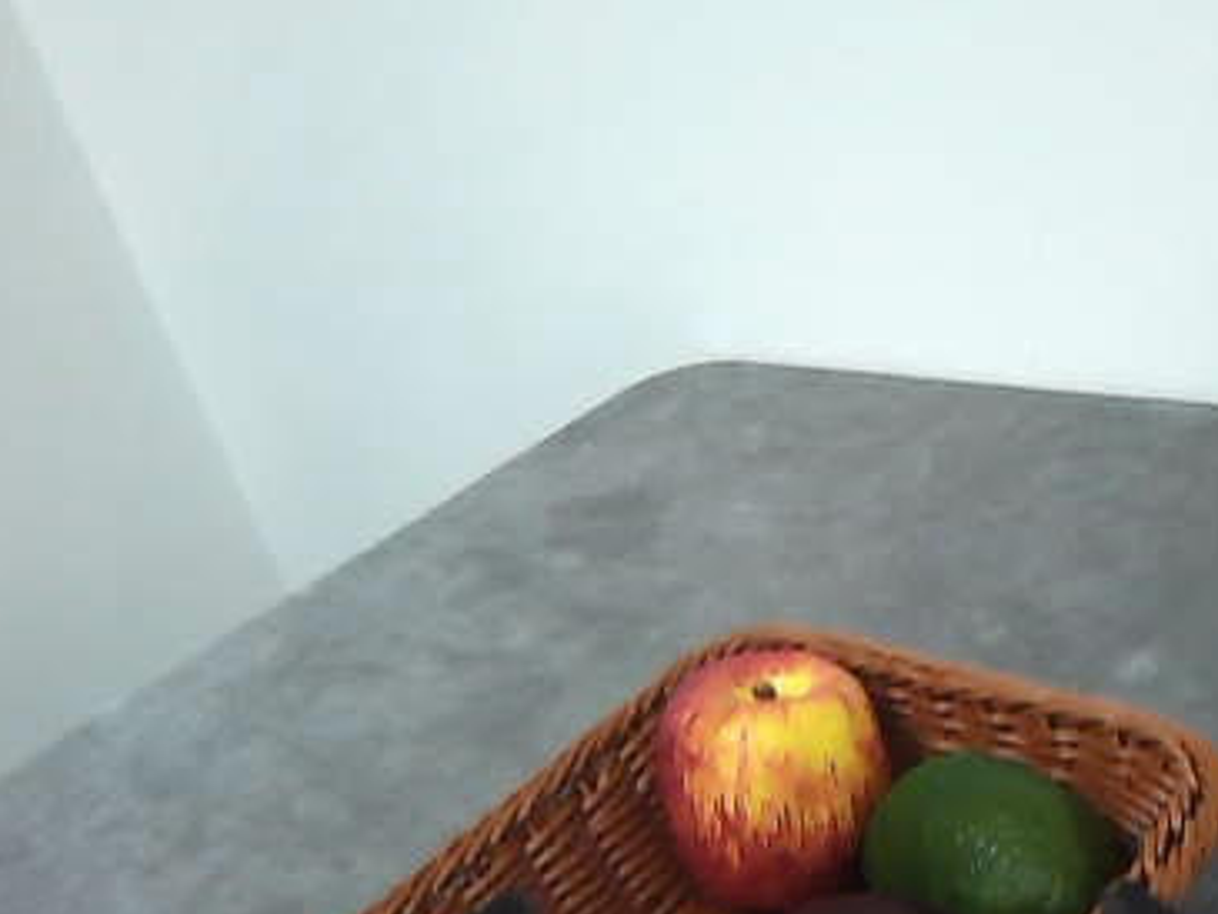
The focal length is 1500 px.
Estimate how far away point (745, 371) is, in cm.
89.1
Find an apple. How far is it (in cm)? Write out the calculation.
Location: (772, 755)
Endpoints: (665, 808), (883, 744)
Apparent size = √((883 − 665)² + (808 − 744)²) = 227 px
Physical size ≈ 6.5 cm
Depth = focal length × physical size / apparent size = 1500 × 6.5 / 227 = 43.0 cm
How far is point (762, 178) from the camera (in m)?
0.818
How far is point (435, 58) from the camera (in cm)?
92.2
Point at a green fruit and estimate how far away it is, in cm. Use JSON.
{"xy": [979, 838], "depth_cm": 38.2}
